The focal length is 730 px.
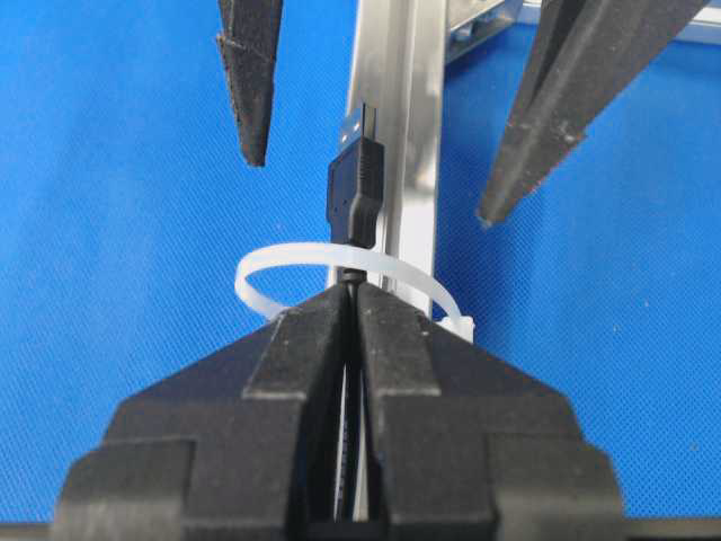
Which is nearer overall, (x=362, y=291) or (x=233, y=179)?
(x=362, y=291)

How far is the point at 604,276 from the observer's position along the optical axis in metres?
0.227

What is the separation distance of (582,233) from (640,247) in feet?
0.060

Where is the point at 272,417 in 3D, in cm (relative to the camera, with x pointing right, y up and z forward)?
(-1.0, -1.7, 8.9)

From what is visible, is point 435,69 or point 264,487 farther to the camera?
point 435,69

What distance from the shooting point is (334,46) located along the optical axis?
266mm

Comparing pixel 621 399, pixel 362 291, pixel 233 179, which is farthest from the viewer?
pixel 233 179

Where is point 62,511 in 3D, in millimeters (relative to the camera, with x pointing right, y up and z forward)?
(-30, -24, 75)

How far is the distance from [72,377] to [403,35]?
14.9 centimetres

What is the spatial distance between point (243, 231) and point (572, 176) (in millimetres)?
109

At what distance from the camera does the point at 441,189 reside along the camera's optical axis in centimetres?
23.9

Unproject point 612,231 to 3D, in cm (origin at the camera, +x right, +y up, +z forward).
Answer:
(8.2, 1.6, 23.3)

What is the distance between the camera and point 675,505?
199 millimetres

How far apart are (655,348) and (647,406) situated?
1.8cm

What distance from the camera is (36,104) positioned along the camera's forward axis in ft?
0.828

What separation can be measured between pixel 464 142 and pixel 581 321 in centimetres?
7.2

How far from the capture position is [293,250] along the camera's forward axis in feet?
0.446

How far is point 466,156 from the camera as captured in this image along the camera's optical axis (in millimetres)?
244

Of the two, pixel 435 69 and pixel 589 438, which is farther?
pixel 435 69

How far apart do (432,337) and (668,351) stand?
0.129 meters

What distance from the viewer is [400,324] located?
12.3 cm

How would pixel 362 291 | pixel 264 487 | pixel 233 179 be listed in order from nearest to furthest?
pixel 264 487 → pixel 362 291 → pixel 233 179

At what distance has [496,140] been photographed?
248 mm
